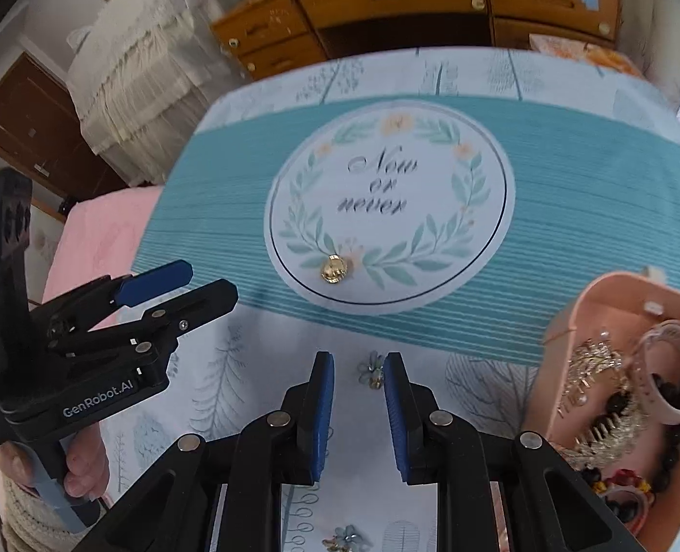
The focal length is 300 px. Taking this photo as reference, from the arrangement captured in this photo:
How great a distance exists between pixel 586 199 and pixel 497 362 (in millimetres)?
133

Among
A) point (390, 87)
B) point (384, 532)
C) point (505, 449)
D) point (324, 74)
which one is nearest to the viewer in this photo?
point (505, 449)

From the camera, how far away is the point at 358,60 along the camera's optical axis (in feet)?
0.982

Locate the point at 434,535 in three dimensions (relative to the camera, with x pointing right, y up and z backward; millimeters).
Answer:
(53, -152, -117)

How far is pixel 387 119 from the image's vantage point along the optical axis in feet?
0.785

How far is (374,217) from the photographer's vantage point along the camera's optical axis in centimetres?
20.7

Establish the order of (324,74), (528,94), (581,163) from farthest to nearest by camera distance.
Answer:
1. (324,74)
2. (528,94)
3. (581,163)

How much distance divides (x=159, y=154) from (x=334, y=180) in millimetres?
1538

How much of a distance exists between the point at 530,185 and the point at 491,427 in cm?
16.0

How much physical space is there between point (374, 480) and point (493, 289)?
0.134 meters

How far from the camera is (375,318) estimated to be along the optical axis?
181mm

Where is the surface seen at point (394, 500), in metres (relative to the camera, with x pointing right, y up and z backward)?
(0.030, -0.131, -0.135)

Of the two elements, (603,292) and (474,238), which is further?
(474,238)

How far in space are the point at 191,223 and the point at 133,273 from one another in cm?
12.2

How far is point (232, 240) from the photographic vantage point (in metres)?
0.257

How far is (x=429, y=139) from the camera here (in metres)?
0.214

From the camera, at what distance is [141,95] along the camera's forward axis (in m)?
0.886

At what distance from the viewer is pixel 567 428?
0.350ft

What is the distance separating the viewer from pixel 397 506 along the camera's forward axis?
0.133 m

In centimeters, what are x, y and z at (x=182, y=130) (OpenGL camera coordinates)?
(-72.6, 66.8, -110.5)

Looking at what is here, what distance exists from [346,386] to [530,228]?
0.505 feet

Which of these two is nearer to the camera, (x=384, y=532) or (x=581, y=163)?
(x=384, y=532)

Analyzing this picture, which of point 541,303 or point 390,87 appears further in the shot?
point 390,87
